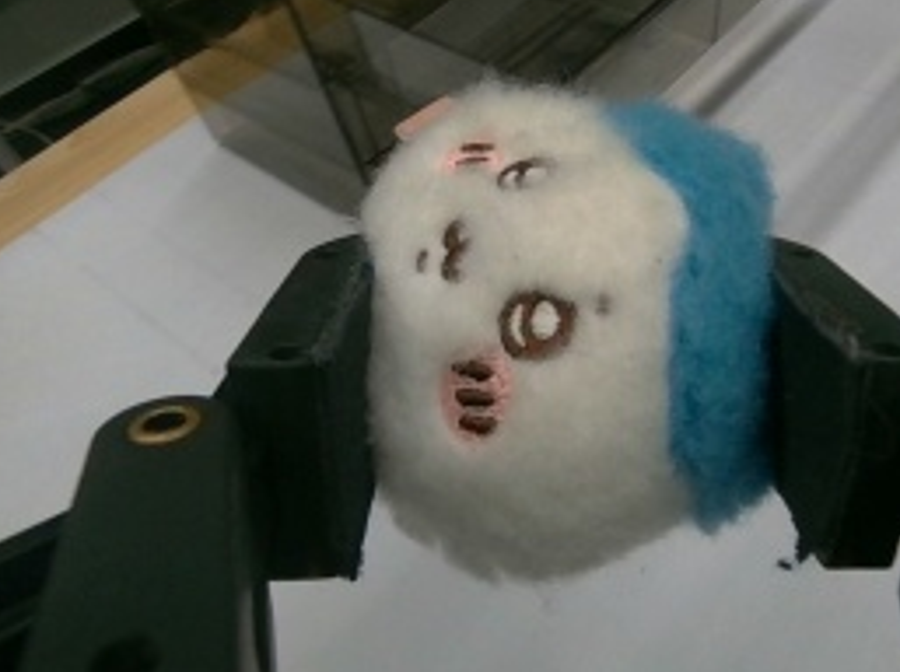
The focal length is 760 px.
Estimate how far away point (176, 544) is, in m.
0.061
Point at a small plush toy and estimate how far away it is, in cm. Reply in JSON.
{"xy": [565, 211], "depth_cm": 9.3}
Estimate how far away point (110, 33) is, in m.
1.517
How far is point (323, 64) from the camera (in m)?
0.234
